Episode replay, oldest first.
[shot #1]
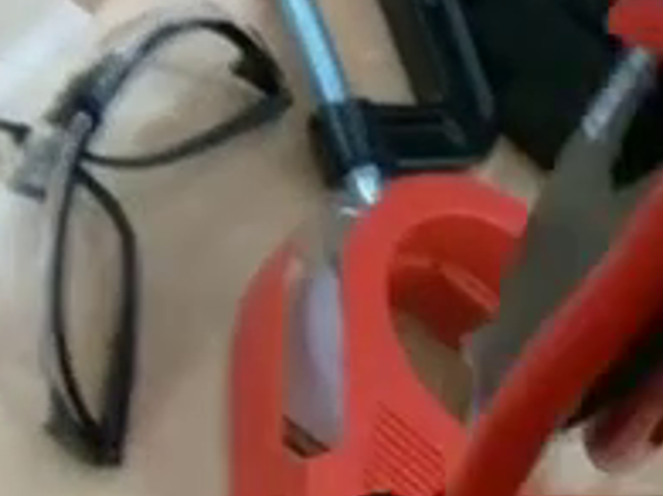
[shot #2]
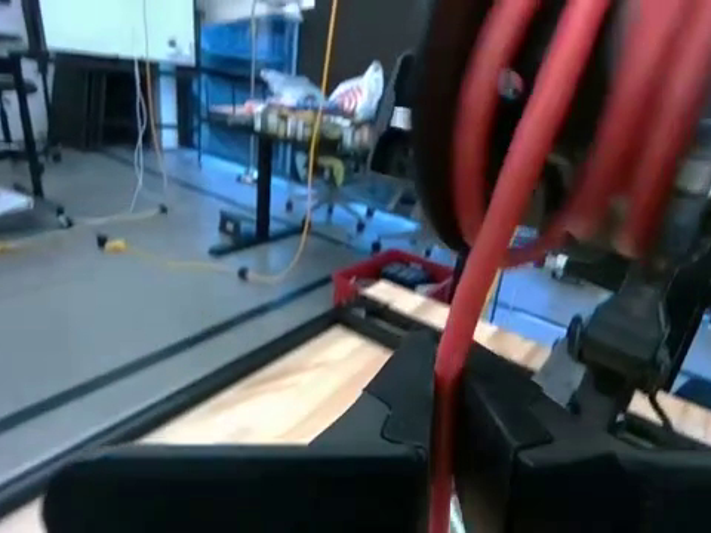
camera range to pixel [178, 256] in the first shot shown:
32 centimeters
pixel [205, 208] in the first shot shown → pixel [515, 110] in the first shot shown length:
13 centimeters
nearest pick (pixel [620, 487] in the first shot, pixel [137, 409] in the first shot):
pixel [137, 409] in the first shot
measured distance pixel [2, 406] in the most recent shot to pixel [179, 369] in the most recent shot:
55 centimeters
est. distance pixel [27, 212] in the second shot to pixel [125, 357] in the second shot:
159 centimeters
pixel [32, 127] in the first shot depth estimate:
32 centimeters
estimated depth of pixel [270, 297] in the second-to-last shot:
29 centimeters
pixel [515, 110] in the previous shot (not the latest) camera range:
40 centimeters
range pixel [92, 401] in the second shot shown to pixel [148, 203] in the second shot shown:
222 centimeters
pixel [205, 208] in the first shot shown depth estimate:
33 centimeters
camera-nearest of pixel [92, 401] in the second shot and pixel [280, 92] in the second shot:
pixel [92, 401] in the second shot
